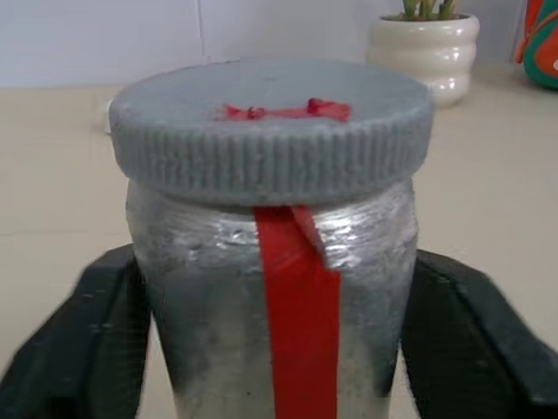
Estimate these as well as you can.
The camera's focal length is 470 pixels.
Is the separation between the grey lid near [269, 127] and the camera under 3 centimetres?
nope
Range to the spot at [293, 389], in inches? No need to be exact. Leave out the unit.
3
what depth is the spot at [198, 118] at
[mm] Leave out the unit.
61
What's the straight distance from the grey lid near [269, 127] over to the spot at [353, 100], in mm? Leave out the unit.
17
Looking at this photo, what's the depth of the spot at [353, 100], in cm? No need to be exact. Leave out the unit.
7
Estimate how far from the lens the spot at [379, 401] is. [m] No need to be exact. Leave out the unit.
0.08
